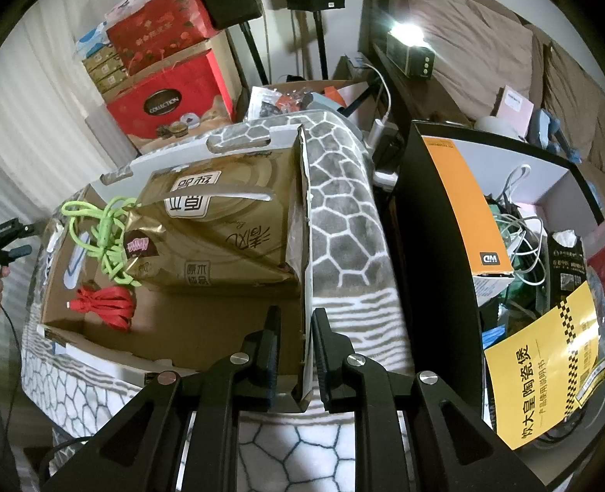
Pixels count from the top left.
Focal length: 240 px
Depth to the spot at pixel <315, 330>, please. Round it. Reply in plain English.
From the lens, the spot at pixel <315, 330> is about 10 cm away.
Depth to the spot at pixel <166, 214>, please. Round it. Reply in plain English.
From the lens, the spot at pixel <166, 214> is about 14 cm away.
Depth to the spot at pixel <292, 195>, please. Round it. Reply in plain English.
From the lens, the spot at pixel <292, 195> is about 14 cm away.
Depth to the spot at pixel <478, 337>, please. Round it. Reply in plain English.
From the lens, the spot at pixel <478, 337> is about 9 cm away.
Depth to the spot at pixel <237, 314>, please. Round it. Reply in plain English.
From the lens, the spot at pixel <237, 314> is about 16 cm away.
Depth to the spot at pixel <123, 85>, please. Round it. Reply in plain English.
From the lens, the spot at pixel <123, 85> is about 43 cm away.
